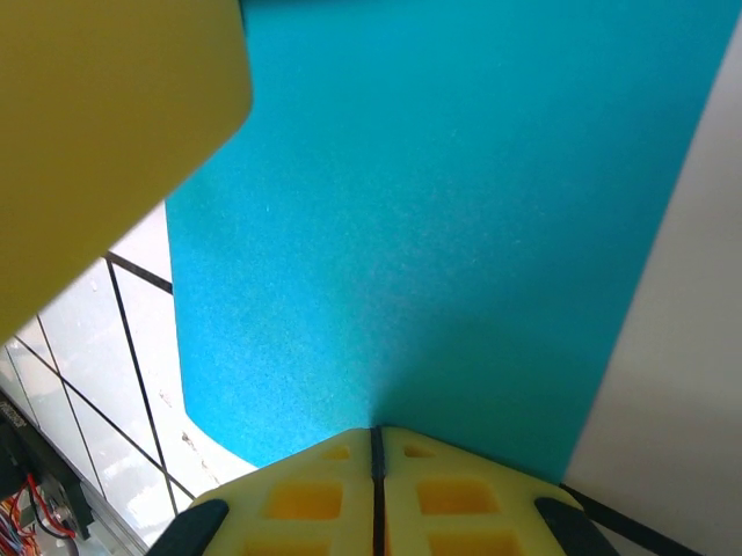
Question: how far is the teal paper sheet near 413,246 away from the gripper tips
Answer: It measures 4.6 cm.

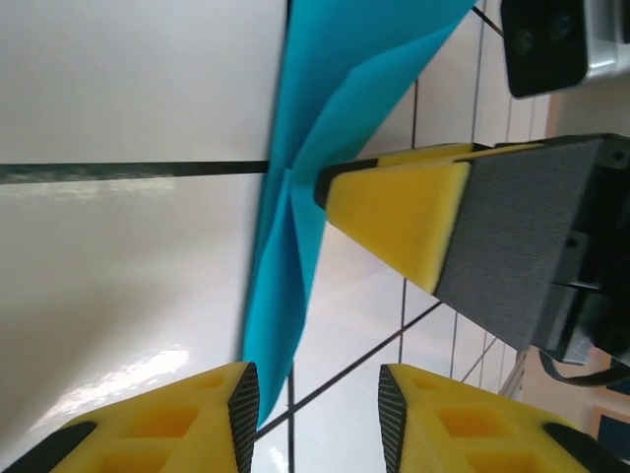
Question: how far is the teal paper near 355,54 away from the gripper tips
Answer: It measures 12.4 cm.

